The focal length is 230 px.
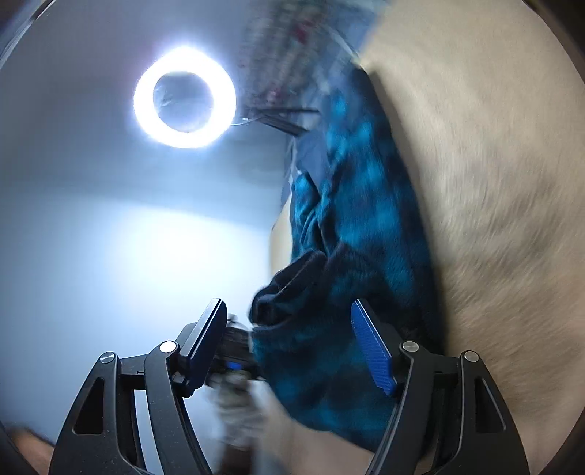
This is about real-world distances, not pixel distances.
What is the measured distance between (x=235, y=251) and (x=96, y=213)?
546 mm

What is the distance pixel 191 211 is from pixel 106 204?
33.8 centimetres

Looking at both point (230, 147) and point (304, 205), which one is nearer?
point (304, 205)

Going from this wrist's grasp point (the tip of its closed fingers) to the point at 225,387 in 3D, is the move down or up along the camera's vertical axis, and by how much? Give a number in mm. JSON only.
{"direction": "down", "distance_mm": 161}

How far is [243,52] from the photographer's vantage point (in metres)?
0.646

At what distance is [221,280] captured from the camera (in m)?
0.681

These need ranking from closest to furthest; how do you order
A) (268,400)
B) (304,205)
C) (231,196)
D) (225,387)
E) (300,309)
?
(300,309) → (225,387) → (304,205) → (268,400) → (231,196)

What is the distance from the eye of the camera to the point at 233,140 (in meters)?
0.869

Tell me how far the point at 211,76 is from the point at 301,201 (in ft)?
1.082

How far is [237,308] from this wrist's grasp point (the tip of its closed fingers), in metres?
0.583

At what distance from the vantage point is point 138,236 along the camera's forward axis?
2.066ft

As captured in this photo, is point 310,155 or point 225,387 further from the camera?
point 310,155

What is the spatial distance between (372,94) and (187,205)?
669 millimetres

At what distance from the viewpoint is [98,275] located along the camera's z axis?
21.52 inches

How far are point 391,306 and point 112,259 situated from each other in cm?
77.2

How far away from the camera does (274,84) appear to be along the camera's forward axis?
2.615 feet

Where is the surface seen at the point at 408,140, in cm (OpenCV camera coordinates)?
(11.6, -9.8, 17.9)

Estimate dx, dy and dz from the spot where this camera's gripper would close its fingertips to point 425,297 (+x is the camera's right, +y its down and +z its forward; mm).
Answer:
(97, 1, 8)

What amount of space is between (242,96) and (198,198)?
520mm

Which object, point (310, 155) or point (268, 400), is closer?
point (310, 155)

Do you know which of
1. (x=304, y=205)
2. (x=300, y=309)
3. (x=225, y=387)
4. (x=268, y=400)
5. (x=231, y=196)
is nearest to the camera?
(x=300, y=309)

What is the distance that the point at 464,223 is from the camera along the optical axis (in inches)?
4.73

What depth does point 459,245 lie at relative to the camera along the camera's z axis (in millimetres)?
124

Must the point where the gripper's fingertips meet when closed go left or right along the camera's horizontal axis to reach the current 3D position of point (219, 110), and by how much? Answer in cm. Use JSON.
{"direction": "left", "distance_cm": 15.0}

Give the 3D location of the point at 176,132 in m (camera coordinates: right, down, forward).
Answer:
(-0.265, -0.269, 0.453)

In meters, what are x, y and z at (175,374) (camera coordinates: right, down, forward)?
(-0.040, 0.047, 0.065)

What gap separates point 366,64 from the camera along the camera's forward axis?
25.0 centimetres
